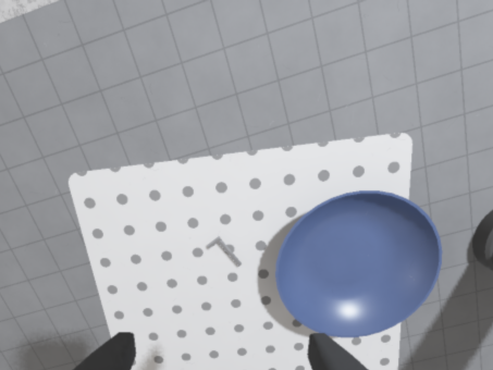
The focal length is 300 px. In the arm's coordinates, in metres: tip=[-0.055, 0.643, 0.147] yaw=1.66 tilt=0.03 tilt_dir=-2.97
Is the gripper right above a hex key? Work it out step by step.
Hex key: pixel (225, 249)
Going straight down, the gripper lands at: (223, 194)
Offset right in the image ≈ 0.003 m
Offset up in the image ≈ -0.066 m
Image right, in the arm's axes = (cos(yaw), sin(yaw)) = (cos(1.66), sin(1.66)) = (-0.089, 0.996)
Image up, in the arm's axes = (-sin(yaw), cos(yaw)) = (-0.996, -0.089)
Move = offset right * image right + offset up * image up = 0.003 * (-0.089, 0.996) + (-0.066) * (-0.996, -0.089) = (0.065, 0.009) m
New position = tip + move = (-0.055, 0.643) + (0.065, 0.009) = (0.010, 0.652) m
Length of the move = sqrt(0.065^2 + 0.009^2) = 0.066 m
Lined up (within 0.02 m)? 0.066 >= 0.02, so no
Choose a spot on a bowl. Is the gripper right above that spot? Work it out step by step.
Bowl: pixel (358, 263)
Going straight down, the gripper lands at: (223, 194)
Offset right in the image ≈ 0.160 m
Offset up in the image ≈ -0.084 m
Image right, in the arm's axes = (cos(yaw), sin(yaw)) = (cos(1.66), sin(1.66)) = (-0.089, 0.996)
Image up, in the arm's axes = (-sin(yaw), cos(yaw)) = (-0.996, -0.089)
Move = offset right * image right + offset up * image up = 0.160 * (-0.089, 0.996) + (-0.084) * (-0.996, -0.089) = (0.069, 0.167) m
New position = tip + move = (-0.055, 0.643) + (0.069, 0.167) = (0.014, 0.810) m
Length of the move = sqrt(0.069^2 + 0.167^2) = 0.181 m
Lined up (within 0.02 m)? 0.181 >= 0.02, so no
